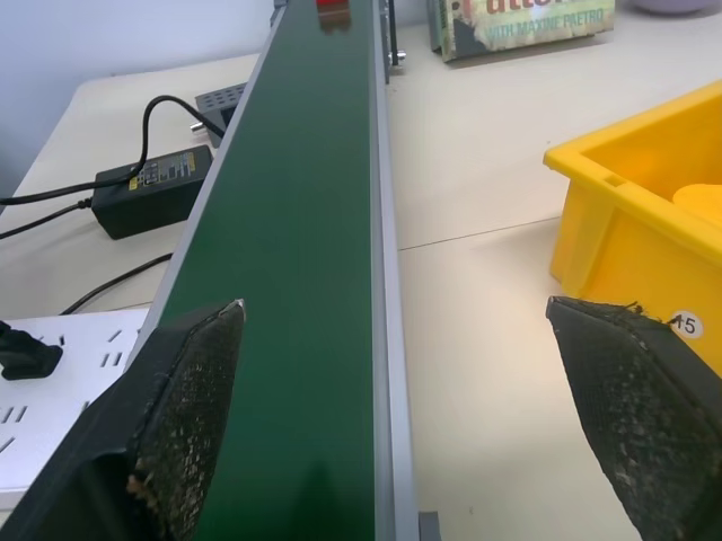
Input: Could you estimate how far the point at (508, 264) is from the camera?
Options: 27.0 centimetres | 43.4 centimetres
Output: 27.0 centimetres
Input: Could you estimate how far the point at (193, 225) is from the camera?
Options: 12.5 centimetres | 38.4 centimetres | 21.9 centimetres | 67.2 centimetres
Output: 21.9 centimetres
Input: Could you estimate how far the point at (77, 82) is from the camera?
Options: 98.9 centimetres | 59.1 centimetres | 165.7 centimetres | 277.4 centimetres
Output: 59.1 centimetres
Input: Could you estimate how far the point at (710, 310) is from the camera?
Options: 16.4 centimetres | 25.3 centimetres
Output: 16.4 centimetres
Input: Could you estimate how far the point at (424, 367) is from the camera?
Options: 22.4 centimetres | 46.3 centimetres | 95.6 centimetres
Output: 22.4 centimetres
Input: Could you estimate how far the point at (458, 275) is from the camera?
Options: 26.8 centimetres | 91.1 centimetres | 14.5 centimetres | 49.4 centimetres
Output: 26.8 centimetres
